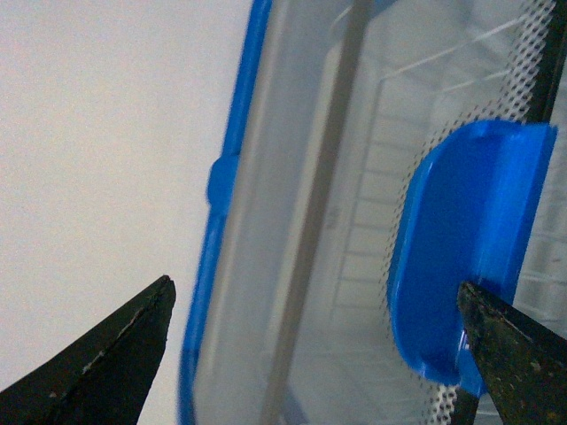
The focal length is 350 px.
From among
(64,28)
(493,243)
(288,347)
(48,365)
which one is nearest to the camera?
(48,365)

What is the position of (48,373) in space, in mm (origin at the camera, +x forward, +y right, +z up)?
(63, -42, -28)

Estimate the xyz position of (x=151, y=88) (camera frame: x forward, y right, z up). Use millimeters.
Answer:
(453, -169, 167)

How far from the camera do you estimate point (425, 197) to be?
0.329ft

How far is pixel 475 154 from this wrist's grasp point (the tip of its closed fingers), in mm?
62

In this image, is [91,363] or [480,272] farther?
[480,272]

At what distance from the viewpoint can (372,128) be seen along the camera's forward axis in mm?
501

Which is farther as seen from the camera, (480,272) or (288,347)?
(288,347)

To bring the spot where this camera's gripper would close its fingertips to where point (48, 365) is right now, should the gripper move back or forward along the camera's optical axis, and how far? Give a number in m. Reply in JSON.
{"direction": "back", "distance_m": 0.036}

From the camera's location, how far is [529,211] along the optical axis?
9.6 cm

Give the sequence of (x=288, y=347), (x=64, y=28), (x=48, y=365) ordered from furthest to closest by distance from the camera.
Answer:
1. (x=64, y=28)
2. (x=288, y=347)
3. (x=48, y=365)

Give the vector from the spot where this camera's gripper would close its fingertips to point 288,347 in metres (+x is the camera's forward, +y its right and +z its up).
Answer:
(0.077, -0.006, -0.044)

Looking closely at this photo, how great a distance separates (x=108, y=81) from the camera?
437 mm

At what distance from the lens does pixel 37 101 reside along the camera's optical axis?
419 mm

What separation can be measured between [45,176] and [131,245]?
13.2 centimetres

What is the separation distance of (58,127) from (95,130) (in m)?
0.041

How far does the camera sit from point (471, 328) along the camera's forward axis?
0.307 ft

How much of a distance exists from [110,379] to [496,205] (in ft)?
0.357

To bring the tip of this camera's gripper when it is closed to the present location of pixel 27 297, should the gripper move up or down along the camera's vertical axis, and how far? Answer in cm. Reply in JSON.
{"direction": "down", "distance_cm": 7.9}

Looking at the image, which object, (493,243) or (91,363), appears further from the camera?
(493,243)

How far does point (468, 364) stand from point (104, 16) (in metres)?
0.514

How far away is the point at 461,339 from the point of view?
0.345 feet

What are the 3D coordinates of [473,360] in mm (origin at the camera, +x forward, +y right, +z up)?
(100, 54, -41)

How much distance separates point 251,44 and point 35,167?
311 millimetres

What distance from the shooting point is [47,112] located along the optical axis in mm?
423

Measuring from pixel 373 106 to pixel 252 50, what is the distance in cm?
18.2

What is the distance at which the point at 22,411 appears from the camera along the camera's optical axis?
0.183 feet
